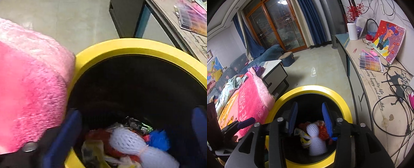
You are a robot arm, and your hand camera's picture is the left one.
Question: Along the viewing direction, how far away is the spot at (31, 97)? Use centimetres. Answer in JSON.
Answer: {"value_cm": 14.8}

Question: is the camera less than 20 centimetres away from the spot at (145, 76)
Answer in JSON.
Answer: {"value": false}

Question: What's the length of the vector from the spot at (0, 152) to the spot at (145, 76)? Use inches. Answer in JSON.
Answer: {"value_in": 11.1}

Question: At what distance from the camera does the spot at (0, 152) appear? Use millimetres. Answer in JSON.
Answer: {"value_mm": 114}

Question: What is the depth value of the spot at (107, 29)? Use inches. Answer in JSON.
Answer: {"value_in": 47.2}

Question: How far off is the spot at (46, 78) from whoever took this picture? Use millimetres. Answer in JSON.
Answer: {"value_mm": 165}

